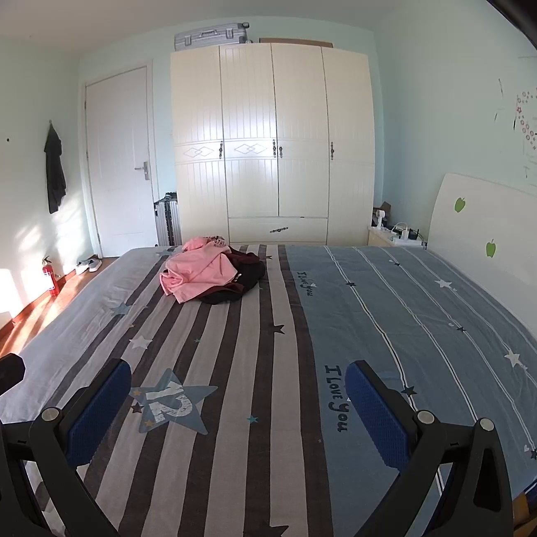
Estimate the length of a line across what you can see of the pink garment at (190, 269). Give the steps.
Actual span ≈ 26.5 cm
Edges: (160, 282), (224, 255)
Span in pixels = √((224 − 160)² + (282 − 255)²) = 69 px
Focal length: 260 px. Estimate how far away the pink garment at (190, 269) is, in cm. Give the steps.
Distance = focal length × actual span / span in pixels = 260 × 26.5 / 69 = 99.9 cm
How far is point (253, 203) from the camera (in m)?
1.875
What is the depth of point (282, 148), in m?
1.660
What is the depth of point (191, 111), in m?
1.566
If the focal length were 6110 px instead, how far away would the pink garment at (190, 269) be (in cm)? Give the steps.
Distance = focal length × actual span / span in pixels = 6110 × 26.5 / 69 = 2346.6 cm
